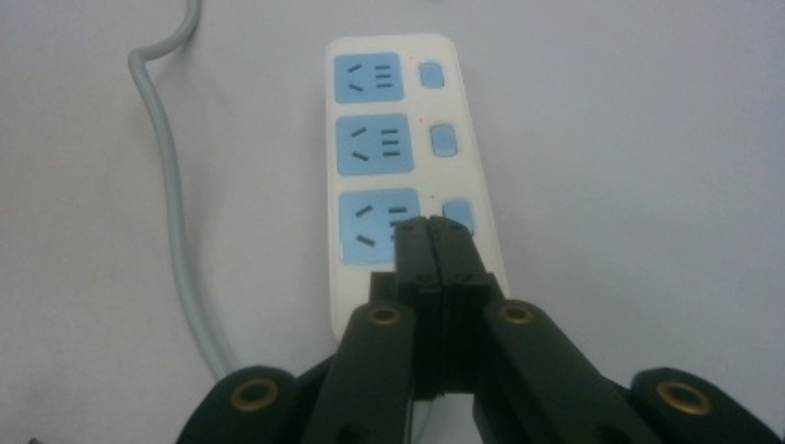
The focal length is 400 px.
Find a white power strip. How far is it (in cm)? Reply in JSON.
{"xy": [404, 167], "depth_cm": 18.0}
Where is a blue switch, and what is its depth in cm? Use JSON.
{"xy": [443, 132], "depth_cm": 19.0}
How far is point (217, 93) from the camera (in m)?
0.234
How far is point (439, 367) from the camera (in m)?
0.081
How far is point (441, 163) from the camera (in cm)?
18.2
